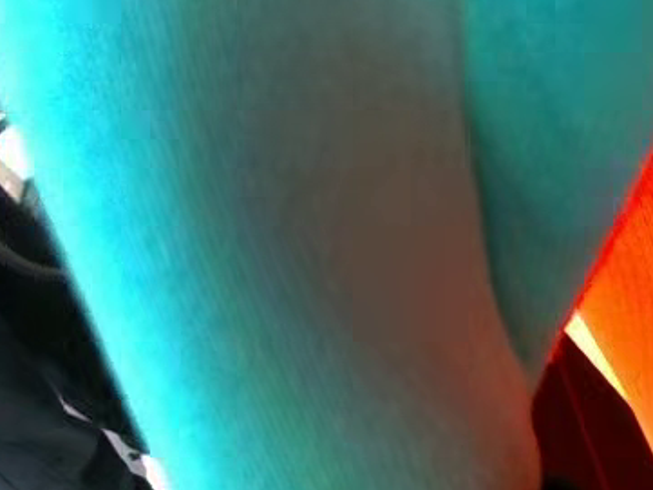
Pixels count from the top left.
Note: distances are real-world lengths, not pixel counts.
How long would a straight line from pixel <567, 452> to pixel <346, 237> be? About 3.1 centimeters.
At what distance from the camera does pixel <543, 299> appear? Roughly 6.1 centimeters from the viewpoint.
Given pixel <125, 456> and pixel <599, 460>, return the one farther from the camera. Pixel <125, 456> is farther.
